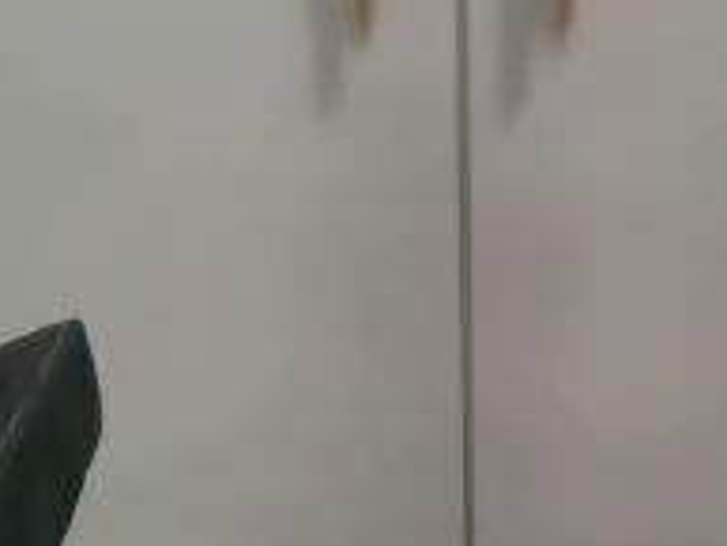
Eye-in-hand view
depth of the spot at pixel x=461, y=65
Answer:
The camera is 22.5 inches from the spot at pixel x=461, y=65.
What's the length of the vector from the spot at pixel x=698, y=427 to the spot at pixel x=461, y=65?
Answer:
Somewhere around 10.0 inches.
Which is the far one, the spot at pixel x=193, y=32 or the spot at pixel x=698, y=427?
Answer:
The spot at pixel x=698, y=427 is more distant.
The spot at pixel x=62, y=35 is how far from the camera?
Answer:
I'd say 22.9 inches.
How far from the camera would you say the spot at pixel x=276, y=114 is?
Answer:
Roughly 23.4 inches.
Need depth of the spot at pixel x=190, y=88 from the camera.
Answer:
23.3 inches.
How far is it from the spot at pixel x=276, y=114 over to the spot at pixel x=193, y=32?
Answer:
That's roughly 2.1 inches.
